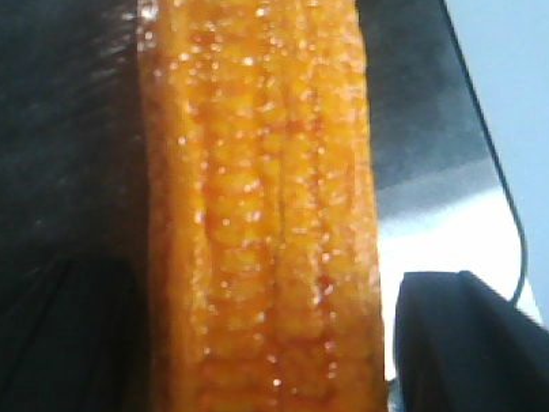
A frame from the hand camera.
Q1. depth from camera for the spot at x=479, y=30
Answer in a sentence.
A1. The range from the camera to the spot at x=479, y=30 is 20.8 centimetres.

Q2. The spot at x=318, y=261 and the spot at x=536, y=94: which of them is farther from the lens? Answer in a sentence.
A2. Comparing the spot at x=318, y=261 with the spot at x=536, y=94, the object at greater depth is the spot at x=536, y=94.

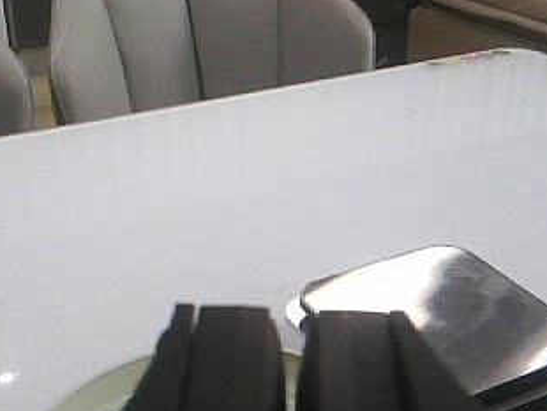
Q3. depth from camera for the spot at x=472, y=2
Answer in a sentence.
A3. The range from the camera to the spot at x=472, y=2 is 185.2 centimetres.

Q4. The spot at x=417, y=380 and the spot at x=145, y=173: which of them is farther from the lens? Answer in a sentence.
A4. Comparing the spot at x=417, y=380 with the spot at x=145, y=173, the object at greater depth is the spot at x=145, y=173.

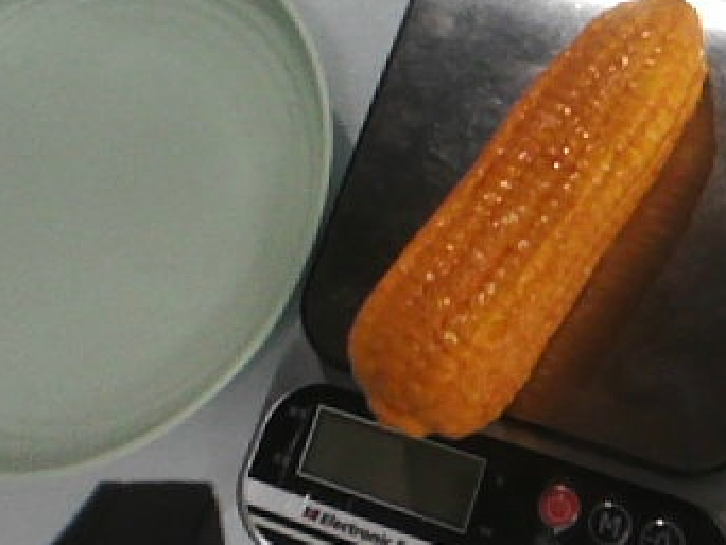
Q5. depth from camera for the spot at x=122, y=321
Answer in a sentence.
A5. The range from the camera to the spot at x=122, y=321 is 36.6 centimetres.

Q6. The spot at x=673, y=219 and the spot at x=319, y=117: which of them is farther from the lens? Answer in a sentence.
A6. Comparing the spot at x=673, y=219 with the spot at x=319, y=117, the object at greater depth is the spot at x=319, y=117.

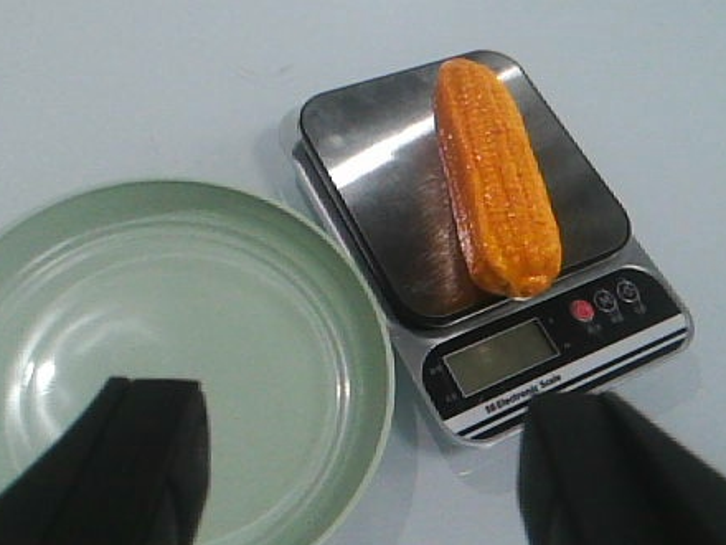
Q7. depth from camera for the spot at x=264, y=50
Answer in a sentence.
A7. The range from the camera to the spot at x=264, y=50 is 48.1 centimetres.

